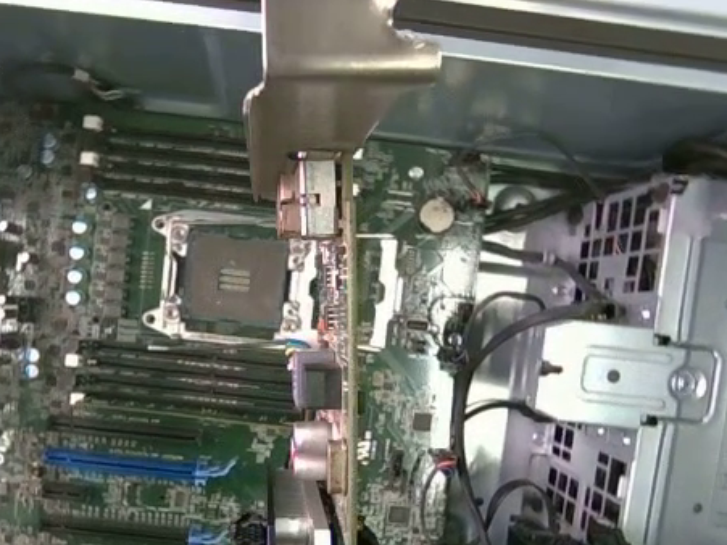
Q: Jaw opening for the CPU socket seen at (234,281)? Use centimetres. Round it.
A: Around 9 centimetres.
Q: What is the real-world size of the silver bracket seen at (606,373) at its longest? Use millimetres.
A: Around 85 millimetres.
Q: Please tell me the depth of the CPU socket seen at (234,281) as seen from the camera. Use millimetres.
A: Around 371 millimetres.
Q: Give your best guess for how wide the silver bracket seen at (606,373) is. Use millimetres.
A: Around 47 millimetres.
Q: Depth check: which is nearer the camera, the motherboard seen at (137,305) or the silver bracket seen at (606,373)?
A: The silver bracket.
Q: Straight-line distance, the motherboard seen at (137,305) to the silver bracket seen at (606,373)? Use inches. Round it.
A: Around 10 inches.
